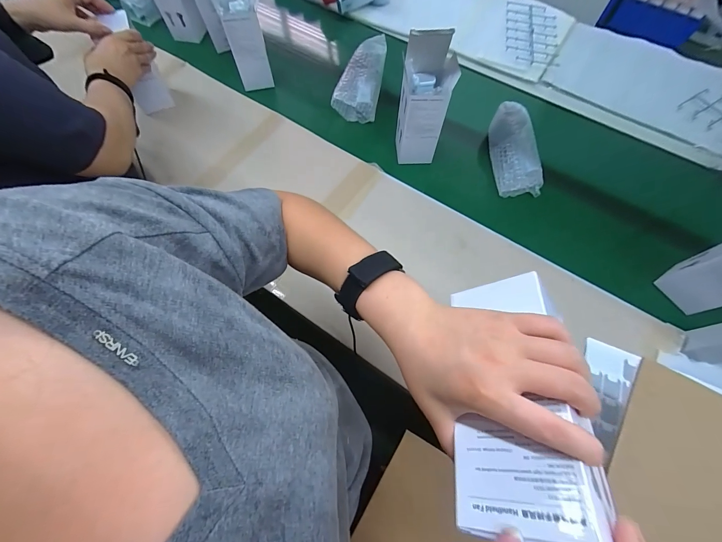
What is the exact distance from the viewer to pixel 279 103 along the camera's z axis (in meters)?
0.78

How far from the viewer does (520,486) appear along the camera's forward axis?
16.9 cm

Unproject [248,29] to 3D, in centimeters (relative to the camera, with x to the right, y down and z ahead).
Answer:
(-24.0, -51.4, 66.5)

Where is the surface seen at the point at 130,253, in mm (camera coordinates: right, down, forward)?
(-120, -9, 162)

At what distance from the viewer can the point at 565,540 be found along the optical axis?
0.484ft

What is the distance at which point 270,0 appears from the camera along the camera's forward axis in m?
0.96

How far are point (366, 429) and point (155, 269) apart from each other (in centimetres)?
33.7

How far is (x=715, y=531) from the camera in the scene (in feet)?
1.52

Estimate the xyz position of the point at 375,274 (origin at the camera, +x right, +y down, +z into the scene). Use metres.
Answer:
(0.011, 0.003, 0.250)

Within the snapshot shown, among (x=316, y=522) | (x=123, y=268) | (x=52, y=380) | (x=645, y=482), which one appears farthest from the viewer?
(x=645, y=482)

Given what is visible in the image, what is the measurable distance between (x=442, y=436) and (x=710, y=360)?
0.56 meters

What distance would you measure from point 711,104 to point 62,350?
3.960 ft

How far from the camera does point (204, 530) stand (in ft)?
0.49

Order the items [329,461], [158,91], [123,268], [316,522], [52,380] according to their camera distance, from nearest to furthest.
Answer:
[52,380] → [123,268] → [316,522] → [329,461] → [158,91]

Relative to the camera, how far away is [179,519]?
0.465ft

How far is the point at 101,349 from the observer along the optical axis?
0.484ft

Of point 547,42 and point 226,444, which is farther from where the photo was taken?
point 547,42

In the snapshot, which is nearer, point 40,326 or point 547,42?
point 40,326

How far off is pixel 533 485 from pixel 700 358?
1.807ft

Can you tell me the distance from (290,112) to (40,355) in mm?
774

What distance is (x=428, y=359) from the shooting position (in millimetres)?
201

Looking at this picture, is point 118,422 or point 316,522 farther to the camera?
point 316,522

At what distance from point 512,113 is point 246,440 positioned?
2.372 ft
